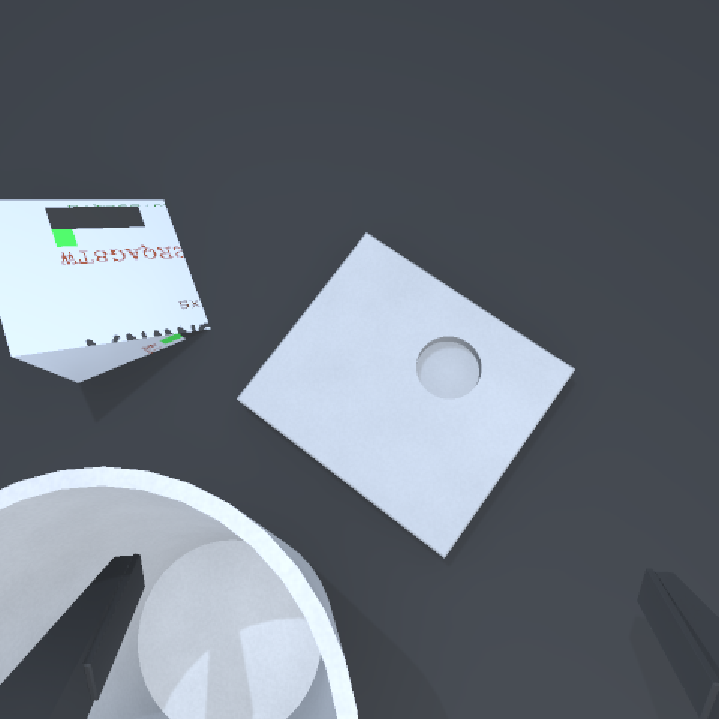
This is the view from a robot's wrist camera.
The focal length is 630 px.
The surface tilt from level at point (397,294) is 0°.
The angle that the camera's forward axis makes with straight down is 14°.
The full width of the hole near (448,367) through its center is 2 cm.
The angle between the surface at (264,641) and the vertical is 90°.
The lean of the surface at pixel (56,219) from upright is 52°.
